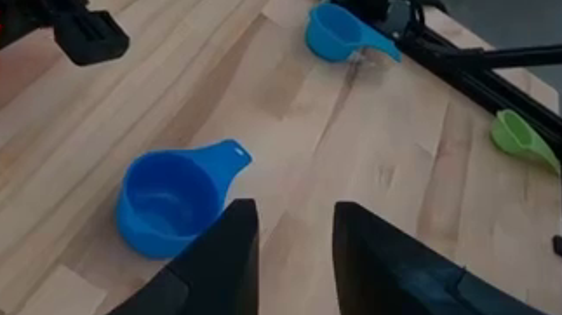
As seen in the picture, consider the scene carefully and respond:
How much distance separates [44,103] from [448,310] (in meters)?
0.48

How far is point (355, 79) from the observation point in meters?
0.72

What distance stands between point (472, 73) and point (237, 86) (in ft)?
1.30

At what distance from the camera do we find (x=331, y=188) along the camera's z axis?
23.24 inches

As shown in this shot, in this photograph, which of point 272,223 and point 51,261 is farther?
point 272,223

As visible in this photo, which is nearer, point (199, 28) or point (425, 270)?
point (425, 270)

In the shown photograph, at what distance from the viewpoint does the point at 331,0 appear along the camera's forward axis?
789mm

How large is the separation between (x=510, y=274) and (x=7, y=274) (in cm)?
51.5

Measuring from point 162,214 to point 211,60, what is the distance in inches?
8.62

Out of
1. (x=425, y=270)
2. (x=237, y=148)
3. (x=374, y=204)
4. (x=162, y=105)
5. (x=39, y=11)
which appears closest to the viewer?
(x=425, y=270)

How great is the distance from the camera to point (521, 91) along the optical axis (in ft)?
2.84

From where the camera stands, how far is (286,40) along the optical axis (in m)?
0.70

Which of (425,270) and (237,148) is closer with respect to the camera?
(425,270)

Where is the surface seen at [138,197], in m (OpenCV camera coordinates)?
(-0.118, 0.033, 0.460)

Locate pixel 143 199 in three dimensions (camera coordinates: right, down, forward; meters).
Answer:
(-0.114, 0.034, 0.464)

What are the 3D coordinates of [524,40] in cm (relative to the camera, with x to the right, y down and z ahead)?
(138.0, -66.4, 323.5)

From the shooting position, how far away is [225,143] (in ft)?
1.64

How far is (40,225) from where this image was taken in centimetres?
42.3

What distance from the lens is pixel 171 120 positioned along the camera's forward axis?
542 mm

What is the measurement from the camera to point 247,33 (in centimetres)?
67.5

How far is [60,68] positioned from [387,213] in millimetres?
361

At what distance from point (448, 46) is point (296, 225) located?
452mm

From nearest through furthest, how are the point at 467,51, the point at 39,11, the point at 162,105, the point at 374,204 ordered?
1. the point at 39,11
2. the point at 162,105
3. the point at 374,204
4. the point at 467,51
